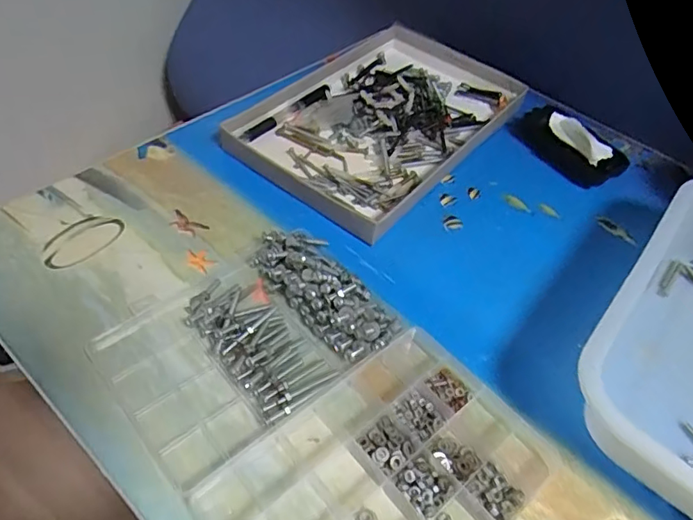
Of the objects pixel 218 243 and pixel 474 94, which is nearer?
pixel 218 243

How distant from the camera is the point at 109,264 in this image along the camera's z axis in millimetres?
399

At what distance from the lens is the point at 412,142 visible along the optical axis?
51.8 centimetres

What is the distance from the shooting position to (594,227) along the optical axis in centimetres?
48.4

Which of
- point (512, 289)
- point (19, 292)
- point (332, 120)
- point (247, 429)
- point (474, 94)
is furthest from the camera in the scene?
point (474, 94)

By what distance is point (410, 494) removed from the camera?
0.983 feet

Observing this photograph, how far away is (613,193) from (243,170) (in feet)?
1.201

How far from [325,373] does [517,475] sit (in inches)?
5.45

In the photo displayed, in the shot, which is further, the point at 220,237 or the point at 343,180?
the point at 343,180

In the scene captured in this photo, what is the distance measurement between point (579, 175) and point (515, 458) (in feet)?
0.995

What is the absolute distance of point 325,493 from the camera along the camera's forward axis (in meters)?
0.311

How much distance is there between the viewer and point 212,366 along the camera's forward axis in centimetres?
34.9

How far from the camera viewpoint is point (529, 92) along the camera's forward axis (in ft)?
1.841

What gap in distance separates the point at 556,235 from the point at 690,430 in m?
0.189

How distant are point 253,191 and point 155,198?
8.5cm

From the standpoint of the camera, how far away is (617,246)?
47.4 cm

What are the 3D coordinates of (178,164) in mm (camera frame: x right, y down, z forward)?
(-156, -88, 478)

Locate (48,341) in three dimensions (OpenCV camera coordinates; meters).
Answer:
(-0.202, 0.055, 0.348)

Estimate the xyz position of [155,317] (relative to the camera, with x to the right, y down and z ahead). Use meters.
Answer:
(-0.139, 0.042, 0.373)

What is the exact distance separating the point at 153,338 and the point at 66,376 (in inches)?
2.25

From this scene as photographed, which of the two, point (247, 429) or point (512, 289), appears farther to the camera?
point (512, 289)

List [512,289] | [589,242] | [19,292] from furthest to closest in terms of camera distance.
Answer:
[589,242] > [512,289] > [19,292]

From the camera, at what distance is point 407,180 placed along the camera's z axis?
1.593ft
